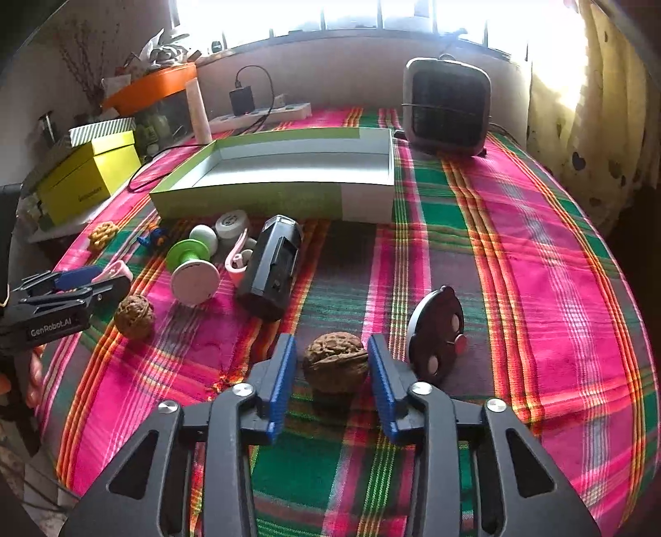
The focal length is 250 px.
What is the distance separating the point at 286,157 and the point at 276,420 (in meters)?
0.300

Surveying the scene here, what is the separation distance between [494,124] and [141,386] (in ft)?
2.418

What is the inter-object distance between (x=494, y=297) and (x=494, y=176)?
20.2 cm

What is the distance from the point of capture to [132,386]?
0.115 metres

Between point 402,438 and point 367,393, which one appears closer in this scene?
point 402,438

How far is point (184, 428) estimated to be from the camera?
6.0 cm

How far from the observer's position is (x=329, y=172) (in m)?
0.257

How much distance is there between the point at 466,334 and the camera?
126 mm

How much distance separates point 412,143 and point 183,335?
0.349m

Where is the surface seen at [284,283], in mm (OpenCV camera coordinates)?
(-25, 3, 141)

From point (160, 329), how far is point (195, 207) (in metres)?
0.124

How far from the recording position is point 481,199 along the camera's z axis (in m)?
0.212

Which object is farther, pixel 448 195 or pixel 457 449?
pixel 448 195

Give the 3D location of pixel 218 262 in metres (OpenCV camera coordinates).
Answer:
(-0.084, -0.011, 0.182)

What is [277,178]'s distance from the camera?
259 millimetres

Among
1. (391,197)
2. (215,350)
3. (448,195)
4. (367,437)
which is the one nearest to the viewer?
(367,437)

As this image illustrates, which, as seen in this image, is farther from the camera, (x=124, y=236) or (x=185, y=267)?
(x=124, y=236)

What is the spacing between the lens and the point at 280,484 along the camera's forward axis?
0.084 metres

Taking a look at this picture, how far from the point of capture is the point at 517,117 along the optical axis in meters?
0.434

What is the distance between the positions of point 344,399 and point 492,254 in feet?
0.489

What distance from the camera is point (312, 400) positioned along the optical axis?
0.366 feet

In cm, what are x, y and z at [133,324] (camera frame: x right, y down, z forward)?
(-12.5, 3.0, 12.6)

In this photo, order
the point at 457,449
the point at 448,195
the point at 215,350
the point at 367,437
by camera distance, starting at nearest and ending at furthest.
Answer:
the point at 457,449
the point at 367,437
the point at 215,350
the point at 448,195
